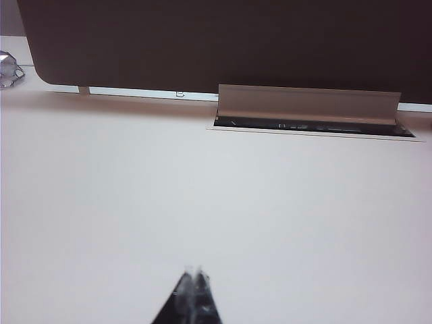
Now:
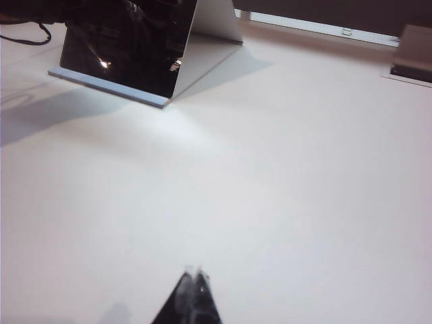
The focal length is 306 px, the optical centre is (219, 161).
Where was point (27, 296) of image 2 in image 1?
out of view
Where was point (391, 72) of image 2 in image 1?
[214, 124]
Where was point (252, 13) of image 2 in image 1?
[90, 88]
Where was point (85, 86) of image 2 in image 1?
out of view
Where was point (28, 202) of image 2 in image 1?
out of view
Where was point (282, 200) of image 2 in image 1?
[111, 267]
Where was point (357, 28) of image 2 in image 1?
[184, 90]
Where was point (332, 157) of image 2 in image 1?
[161, 211]
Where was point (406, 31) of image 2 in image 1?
[220, 88]
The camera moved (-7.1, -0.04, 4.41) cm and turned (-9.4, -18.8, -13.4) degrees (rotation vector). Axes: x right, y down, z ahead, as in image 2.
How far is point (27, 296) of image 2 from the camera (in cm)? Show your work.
Match in image 1: out of view, so can't triangulate
Depth ≈ 19.7 cm
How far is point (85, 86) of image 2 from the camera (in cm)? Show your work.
Match in image 1: out of view, so can't triangulate
Depth ≈ 42.0 cm
